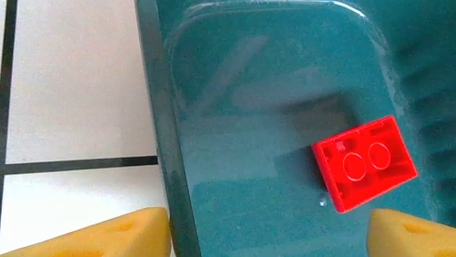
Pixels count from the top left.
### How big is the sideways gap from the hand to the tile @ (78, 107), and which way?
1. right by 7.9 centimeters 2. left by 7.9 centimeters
2.

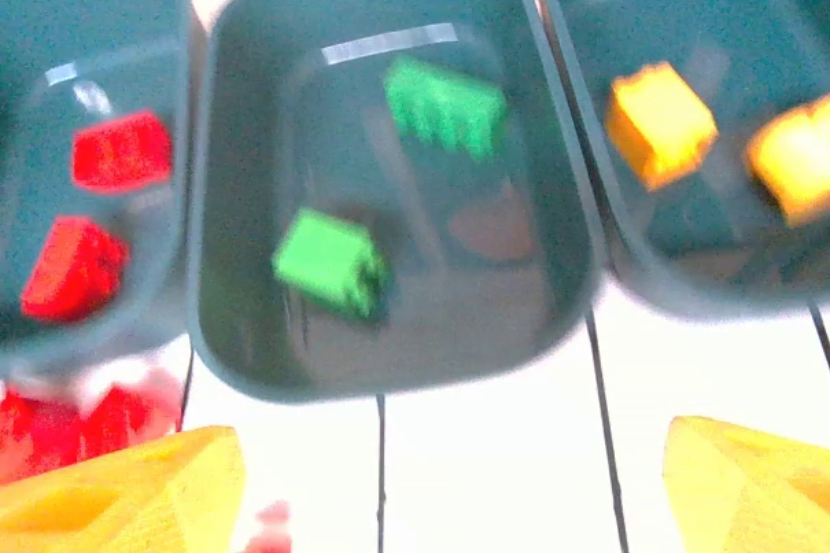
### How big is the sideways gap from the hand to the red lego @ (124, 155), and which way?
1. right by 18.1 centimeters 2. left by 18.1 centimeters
2.

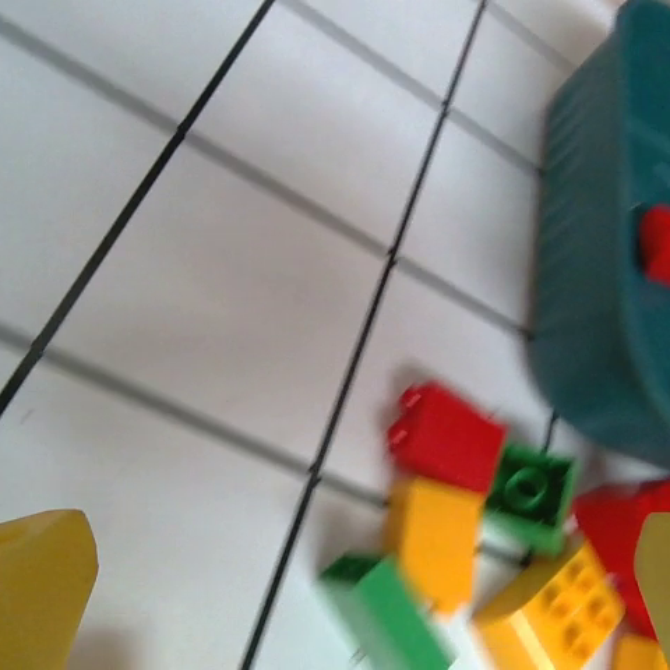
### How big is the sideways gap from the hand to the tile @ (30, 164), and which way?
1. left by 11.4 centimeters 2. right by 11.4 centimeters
1.

